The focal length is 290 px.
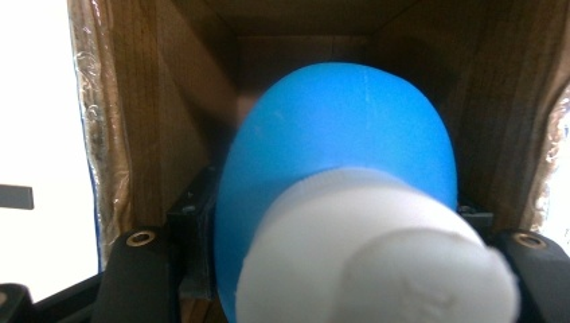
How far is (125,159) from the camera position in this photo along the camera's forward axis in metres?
0.069

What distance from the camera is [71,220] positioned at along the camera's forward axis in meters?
0.259

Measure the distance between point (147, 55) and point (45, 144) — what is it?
0.238 meters

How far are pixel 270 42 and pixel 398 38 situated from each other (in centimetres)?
9.4

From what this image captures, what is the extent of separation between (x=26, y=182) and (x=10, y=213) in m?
0.035

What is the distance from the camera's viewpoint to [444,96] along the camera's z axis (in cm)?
9.9

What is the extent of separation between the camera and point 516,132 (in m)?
0.068

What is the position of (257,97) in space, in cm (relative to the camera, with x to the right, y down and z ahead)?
(-2.1, -4.7, 21.5)

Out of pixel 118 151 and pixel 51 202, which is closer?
pixel 118 151

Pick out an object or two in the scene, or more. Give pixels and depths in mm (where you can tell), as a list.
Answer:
- blue bottle (336, 154)
- box (161, 121): 88 mm
- white cap (377, 257)

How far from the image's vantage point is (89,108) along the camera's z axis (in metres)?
0.061

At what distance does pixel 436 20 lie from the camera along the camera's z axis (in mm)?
108

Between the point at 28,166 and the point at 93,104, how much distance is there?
0.865 ft

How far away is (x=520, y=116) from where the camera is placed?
6.7 centimetres

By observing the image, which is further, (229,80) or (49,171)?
(49,171)

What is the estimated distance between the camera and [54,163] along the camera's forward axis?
24.9cm

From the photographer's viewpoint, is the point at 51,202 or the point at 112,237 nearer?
the point at 112,237

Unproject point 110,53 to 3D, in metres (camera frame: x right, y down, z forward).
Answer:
(-0.037, -0.023, 0.062)
